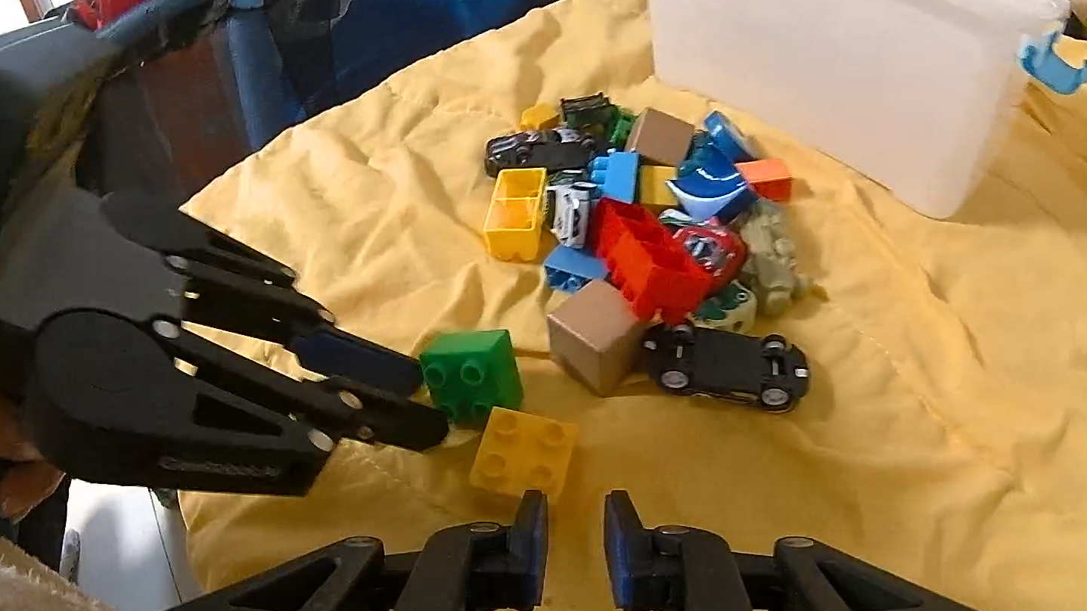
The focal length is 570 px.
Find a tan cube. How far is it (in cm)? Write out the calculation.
Location: (588, 336)
Edge pixels: (561, 301), (631, 370)
Size in pixels = sqrt((631 - 561)**2 + (370 - 301)**2) = 98 px
True size ~ 3.9 cm
Distance = focal length * true size / size in pixels = 570 * 3.9 / 98 = 22.7 cm
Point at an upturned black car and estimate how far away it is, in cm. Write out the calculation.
Location: (724, 368)
Edge pixels: (643, 356), (809, 378)
Size in pixels = sqrt((809 - 643)**2 + (378 - 356)**2) = 167 px
True size ~ 6.6 cm
Distance = focal length * true size / size in pixels = 570 * 6.6 / 167 = 22.5 cm
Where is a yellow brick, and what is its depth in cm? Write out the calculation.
Location: (525, 449)
Edge pixels: (479, 445), (567, 466)
Size in pixels = sqrt((567 - 479)**2 + (466 - 445)**2) = 90 px
True size ~ 3.1 cm
Distance = focal length * true size / size in pixels = 570 * 3.1 / 90 = 19.6 cm
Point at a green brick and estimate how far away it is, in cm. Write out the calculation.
Location: (470, 376)
Edge pixels: (427, 389), (517, 367)
Size in pixels = sqrt((517 - 427)**2 + (389 - 367)**2) = 93 px
True size ~ 3.5 cm
Distance = focal length * true size / size in pixels = 570 * 3.5 / 93 = 21.5 cm
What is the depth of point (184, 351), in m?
0.12
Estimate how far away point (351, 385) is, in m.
0.17
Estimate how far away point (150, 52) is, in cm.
41.4
